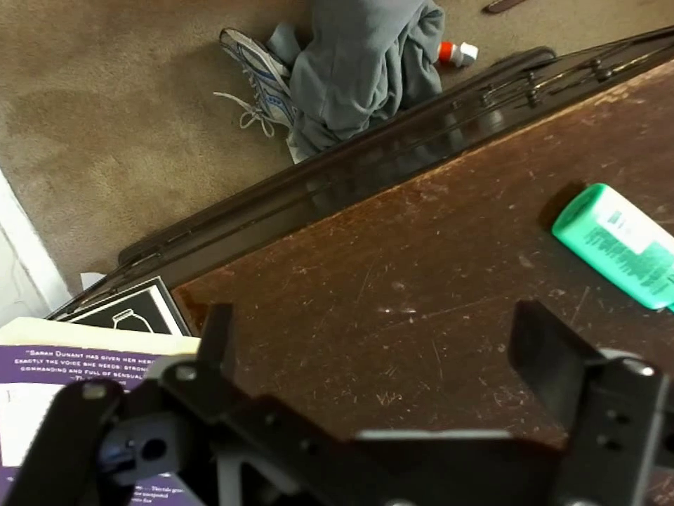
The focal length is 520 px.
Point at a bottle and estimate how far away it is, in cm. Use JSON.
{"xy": [628, 247], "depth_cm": 28.5}
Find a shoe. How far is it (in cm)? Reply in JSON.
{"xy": [265, 76], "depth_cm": 99.7}
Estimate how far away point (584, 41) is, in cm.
97.3
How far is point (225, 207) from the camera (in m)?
1.159
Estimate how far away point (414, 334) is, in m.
0.337
